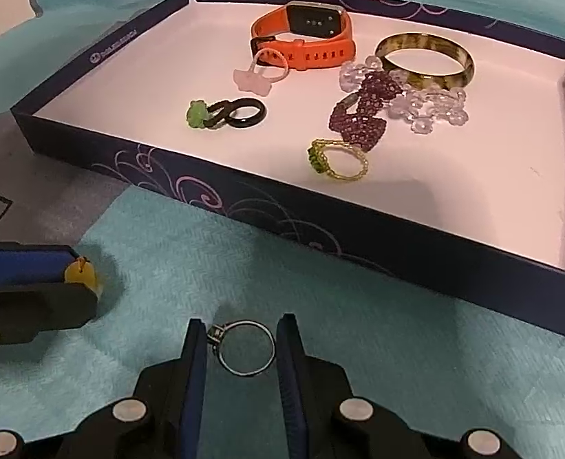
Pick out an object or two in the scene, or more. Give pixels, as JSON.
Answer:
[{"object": "thin silver ring", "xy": [246, 348]}]

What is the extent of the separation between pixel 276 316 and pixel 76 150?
0.445 ft

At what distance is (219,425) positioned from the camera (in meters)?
0.12

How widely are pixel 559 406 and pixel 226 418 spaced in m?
0.11

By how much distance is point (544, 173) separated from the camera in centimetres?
17.2

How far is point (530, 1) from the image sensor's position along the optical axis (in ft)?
0.81

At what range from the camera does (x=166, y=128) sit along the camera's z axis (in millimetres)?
220

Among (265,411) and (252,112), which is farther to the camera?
(252,112)

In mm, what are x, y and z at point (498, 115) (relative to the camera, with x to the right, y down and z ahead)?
(118, -60, 201)

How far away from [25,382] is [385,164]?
176 mm

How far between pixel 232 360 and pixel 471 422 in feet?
0.26

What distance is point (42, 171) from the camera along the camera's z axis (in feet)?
0.70

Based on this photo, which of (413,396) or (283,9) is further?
(283,9)

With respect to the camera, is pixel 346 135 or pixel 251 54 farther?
pixel 251 54

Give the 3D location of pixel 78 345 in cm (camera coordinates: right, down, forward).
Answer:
(-7.6, 4.4, 14.0)

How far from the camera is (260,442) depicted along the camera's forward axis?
115mm

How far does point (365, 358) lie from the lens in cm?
13.0

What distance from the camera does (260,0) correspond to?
0.938 ft
